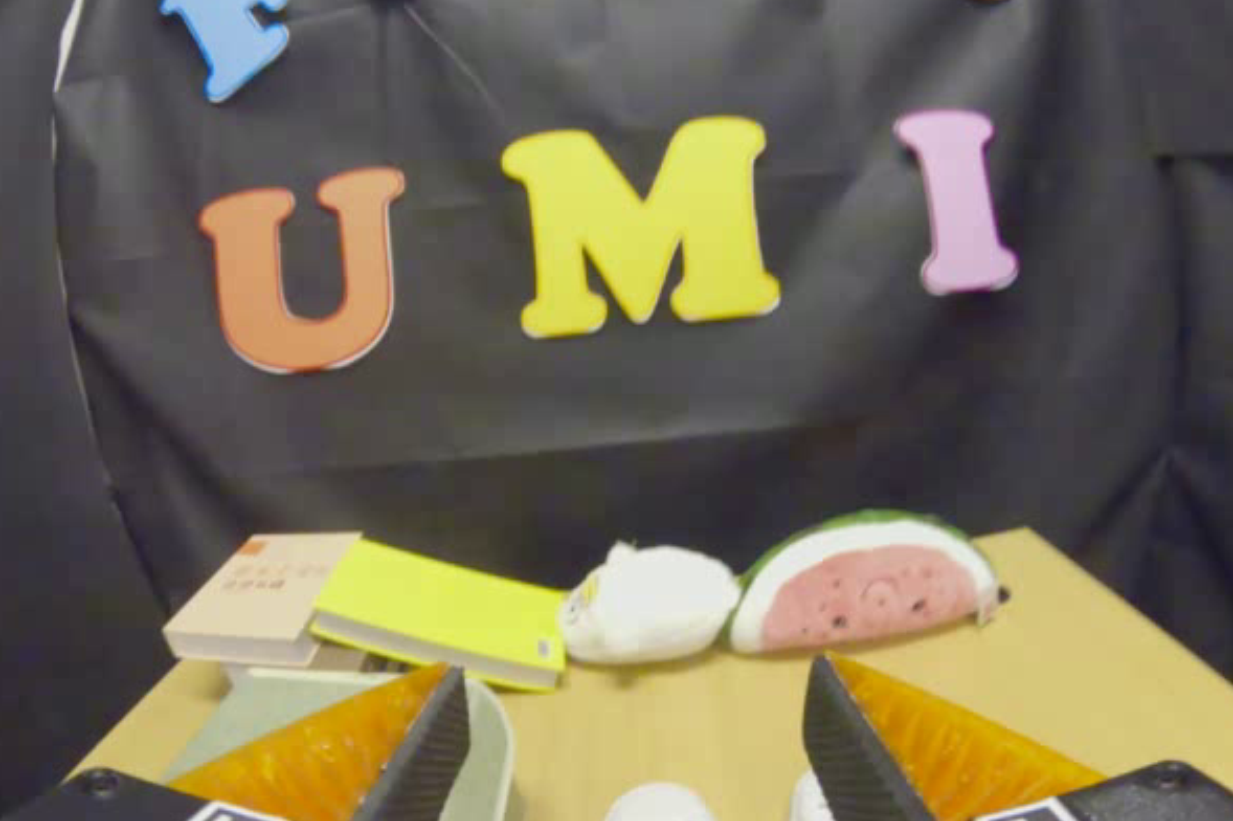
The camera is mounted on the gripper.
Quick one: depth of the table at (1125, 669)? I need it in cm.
Around 46.9 cm.
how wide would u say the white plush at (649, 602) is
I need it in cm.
Around 17.5 cm.
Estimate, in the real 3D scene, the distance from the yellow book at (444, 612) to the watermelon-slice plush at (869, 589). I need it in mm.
Around 421 mm.
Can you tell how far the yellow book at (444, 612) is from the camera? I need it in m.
Around 0.618 m.
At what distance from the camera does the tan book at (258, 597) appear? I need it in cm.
Around 56.5 cm.
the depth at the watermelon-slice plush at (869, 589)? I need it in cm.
Around 61.3 cm.
